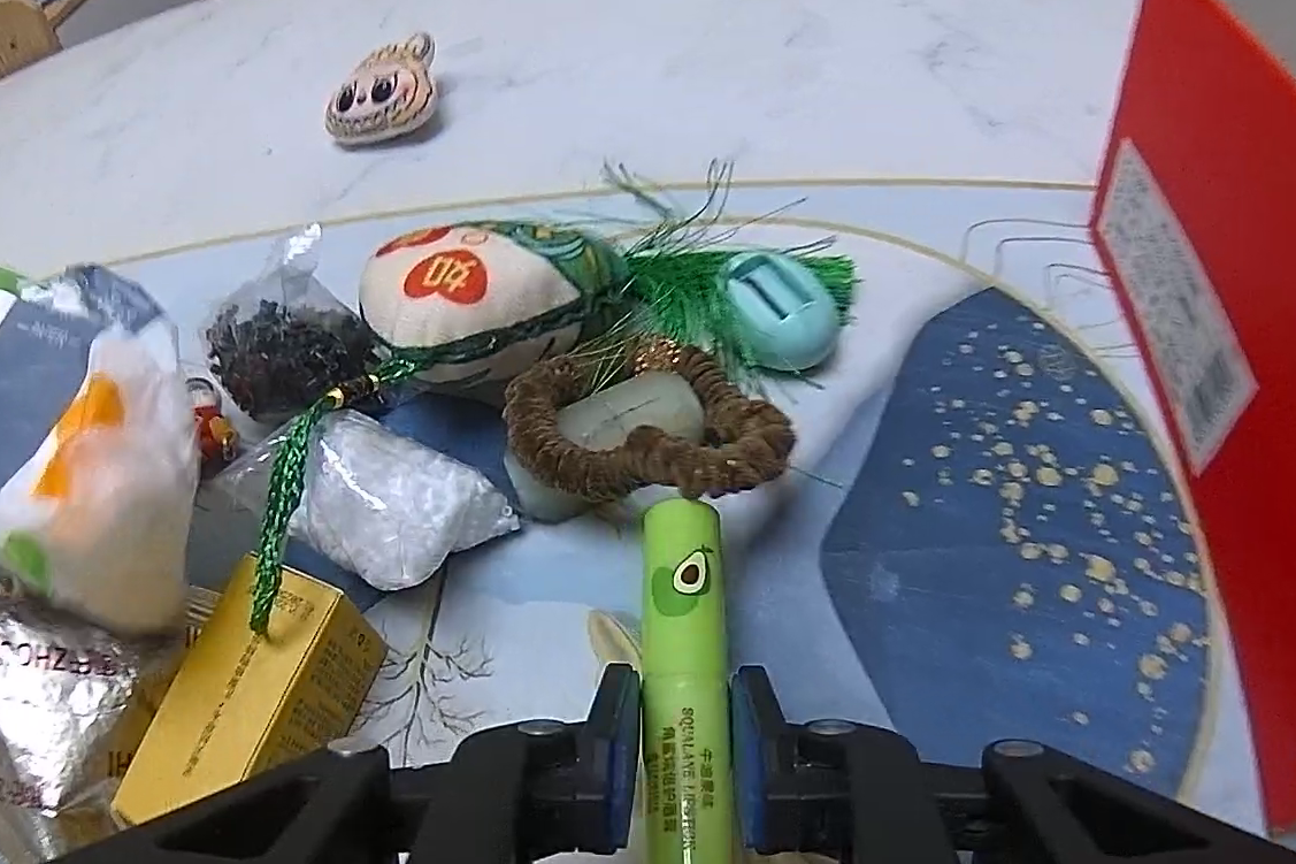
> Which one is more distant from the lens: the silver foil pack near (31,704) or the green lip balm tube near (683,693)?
silver foil pack
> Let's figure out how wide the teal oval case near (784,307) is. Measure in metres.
0.032
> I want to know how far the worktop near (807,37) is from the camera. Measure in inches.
13.9
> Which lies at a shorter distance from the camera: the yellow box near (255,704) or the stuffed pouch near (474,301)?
yellow box
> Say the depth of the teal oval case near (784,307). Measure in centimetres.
23.6
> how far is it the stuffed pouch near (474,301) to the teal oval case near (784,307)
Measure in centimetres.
8.5
